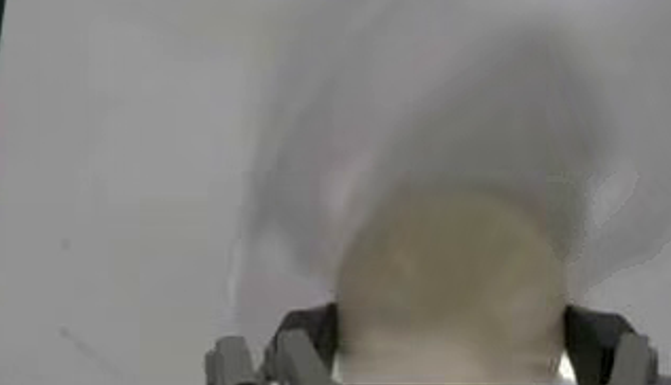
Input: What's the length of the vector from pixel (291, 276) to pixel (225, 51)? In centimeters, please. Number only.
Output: 8.6
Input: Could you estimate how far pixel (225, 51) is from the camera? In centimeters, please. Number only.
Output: 26.2
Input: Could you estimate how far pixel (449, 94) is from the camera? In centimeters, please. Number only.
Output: 24.0
